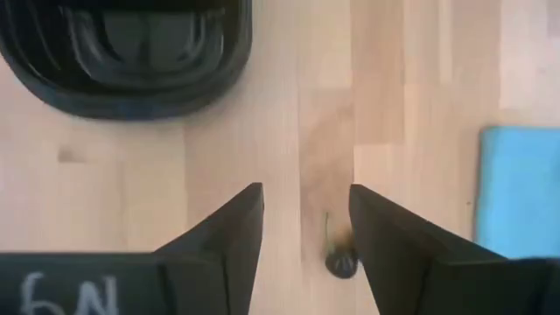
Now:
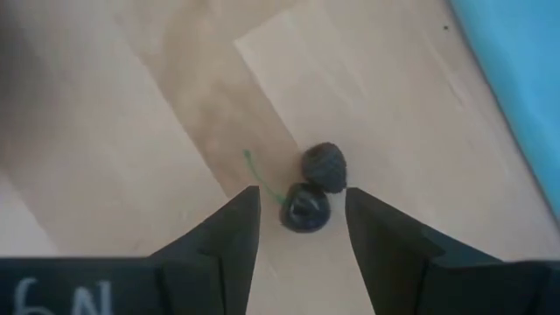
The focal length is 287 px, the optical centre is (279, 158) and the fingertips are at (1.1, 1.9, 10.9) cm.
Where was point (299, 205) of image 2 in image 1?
[342, 261]
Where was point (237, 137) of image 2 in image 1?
[326, 201]
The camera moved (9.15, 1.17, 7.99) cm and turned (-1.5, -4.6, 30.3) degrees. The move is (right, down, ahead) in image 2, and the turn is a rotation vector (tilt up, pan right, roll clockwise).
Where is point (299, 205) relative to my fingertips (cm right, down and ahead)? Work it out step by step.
In image 1: (342, 261)
Lens distortion: small
Without the rotation = (342, 261) rotated by (1.5, 4.6, -30.3) degrees = (408, 203)
Shift in x = 408 - 299 = 109 px
Pixels from centre = 408 - 279 = 129 px
Depth = (focal length * move right - pixels from centre * move ahead) / shift = (287 * 9.15 - 129 * 7.99) / 109 = (2626.05 - 1030.71) / 109 = 1595.34 / 109 = 14.6 cm
Right of the camera = (x - centre x) * depth / focal length = (299 - 279) * 14.6 / 287 = 1.0 cm
Down from the camera = (y - centre y) * depth / focal length = (205 - 158) * 14.6 / 287 = 2.4 cm
From the fingertips = (right, down, depth) - fingertips = (1.0, 2.4, 14.6) - (1.1, 1.9, 10.9) = (-0.1, 0.5, 3.7) cm
Between the fingers? no
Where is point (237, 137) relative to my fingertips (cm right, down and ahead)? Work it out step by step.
In image 1: (326, 201)
Lens distortion: small
Without the rotation = (326, 201) rotated by (1.5, 4.6, -30.3) degrees = (363, 158)
Shift in x = 363 - 237 = 126 px
Pixels from centre = 363 - 279 = 84 px
Depth = (focal length * move right - pixels from centre * move ahead) / shift = (287 * 9.15 - 84 * 7.99) / 126 = (2626.05 - 671.16) / 126 = 1954.89 / 126 = 15.5 cm
Right of the camera = (x - centre x) * depth / focal length = (237 - 279) * 15.5 / 287 = -2.3 cm
Down from the camera = (y - centre y) * depth / focal length = (137 - 158) * 15.5 / 287 = -1.1 cm
From the fingertips = (right, down, depth) - fingertips = (-2.3, -1.1, 15.5) - (1.1, 1.9, 10.9) = (-3.4, -3.0, 4.6) cm
Between the fingers? no
